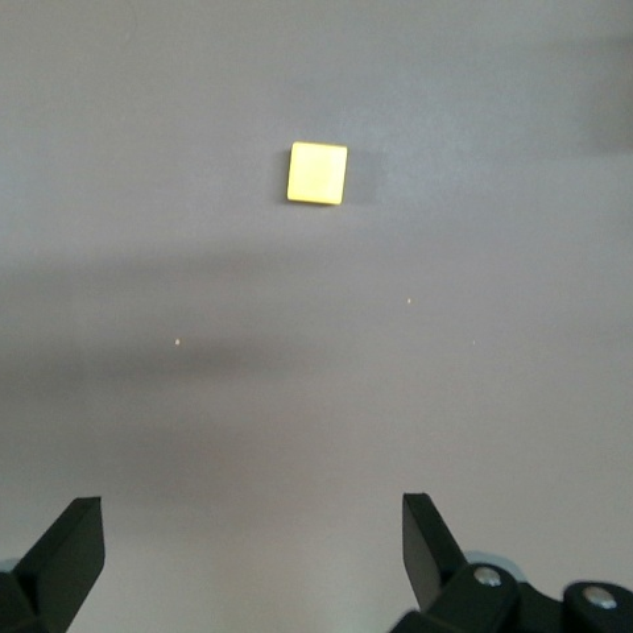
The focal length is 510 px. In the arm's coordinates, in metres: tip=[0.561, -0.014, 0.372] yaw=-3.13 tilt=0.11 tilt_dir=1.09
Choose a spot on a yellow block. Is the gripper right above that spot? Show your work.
Yellow block: pixel (317, 165)
Going straight down, the gripper lands at: (291, 300)
Gap right in the picture ~ 0.027 m
Gap up in the picture ~ 0.130 m
Picture right, in the arm's axes = (cos(yaw), sin(yaw)) = (cos(-3.13), sin(-3.13)) = (-1.000, -0.012)
Picture up, in the arm's axes = (-sin(yaw), cos(yaw)) = (0.012, -1.000)
Move = gap right * picture right + gap up * picture up = 0.027 * (-1.000, -0.012) + 0.130 * (0.012, -1.000) = (-0.025, -0.130) m
Target = tip + move = (0.561, -0.014) + (-0.025, -0.130) = (0.536, -0.144) m
Distance to move = sqrt((-0.025)**2 + (-0.130)**2) = 0.132 m
Lined up (within 0.02 m)? 0.132 >= 0.02, so no
